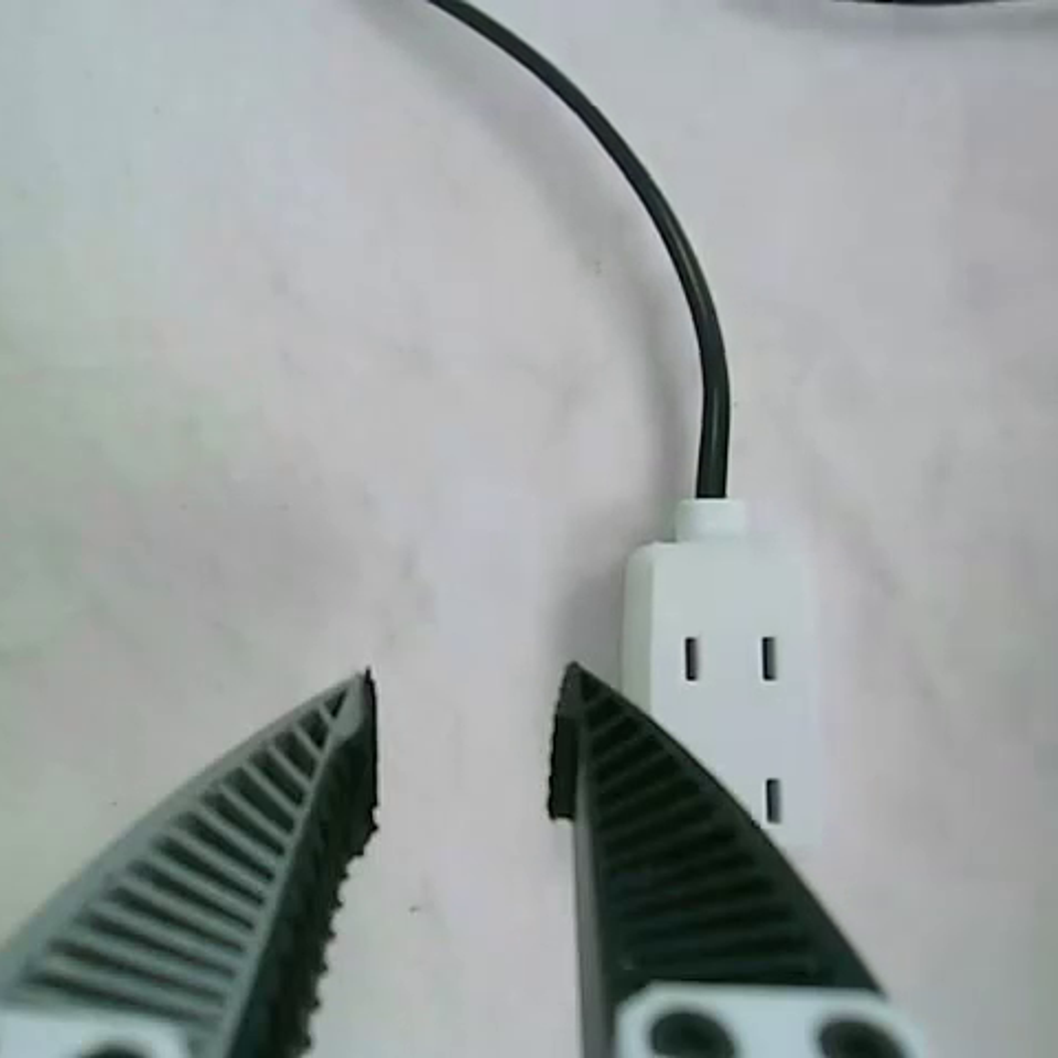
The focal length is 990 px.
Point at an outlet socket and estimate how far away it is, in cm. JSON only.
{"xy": [721, 640], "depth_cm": 15.5}
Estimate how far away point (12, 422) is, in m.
0.186
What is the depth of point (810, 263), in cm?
17.4
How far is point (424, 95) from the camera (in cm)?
18.1
